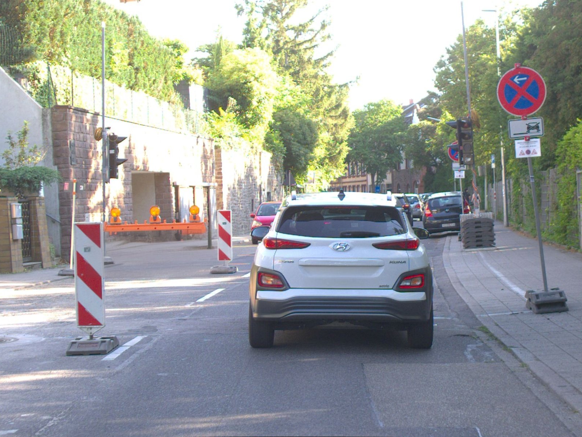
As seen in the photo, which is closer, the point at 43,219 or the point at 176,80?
the point at 43,219

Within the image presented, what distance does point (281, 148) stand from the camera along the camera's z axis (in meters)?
64.5

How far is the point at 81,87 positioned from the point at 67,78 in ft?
3.10

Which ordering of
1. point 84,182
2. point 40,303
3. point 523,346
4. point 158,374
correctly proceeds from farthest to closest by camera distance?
point 84,182
point 40,303
point 523,346
point 158,374

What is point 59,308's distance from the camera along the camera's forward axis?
17554 millimetres

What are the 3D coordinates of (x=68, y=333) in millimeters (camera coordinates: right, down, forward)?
(-2533, 1298, 14208)

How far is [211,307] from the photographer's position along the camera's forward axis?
56.8 feet

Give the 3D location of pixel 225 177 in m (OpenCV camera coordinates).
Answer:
(-2.59, -1.62, 48.98)

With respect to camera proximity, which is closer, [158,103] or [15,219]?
[15,219]

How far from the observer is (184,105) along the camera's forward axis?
1916 inches

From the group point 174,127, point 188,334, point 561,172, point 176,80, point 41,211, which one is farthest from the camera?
point 176,80

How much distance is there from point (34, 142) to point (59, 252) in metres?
2.79

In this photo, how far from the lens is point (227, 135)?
5148 cm

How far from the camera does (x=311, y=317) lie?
11.3m

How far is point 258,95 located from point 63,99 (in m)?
23.5

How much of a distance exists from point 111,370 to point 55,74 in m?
22.1

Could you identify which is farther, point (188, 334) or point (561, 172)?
point (561, 172)

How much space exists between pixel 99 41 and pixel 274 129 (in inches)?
1085

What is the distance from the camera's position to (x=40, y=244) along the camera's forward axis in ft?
93.0

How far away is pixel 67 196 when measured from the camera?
101 ft

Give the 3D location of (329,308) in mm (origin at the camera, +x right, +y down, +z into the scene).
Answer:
(354, 813, 11385)

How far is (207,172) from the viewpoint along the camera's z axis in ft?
150

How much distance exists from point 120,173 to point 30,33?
13.9 ft
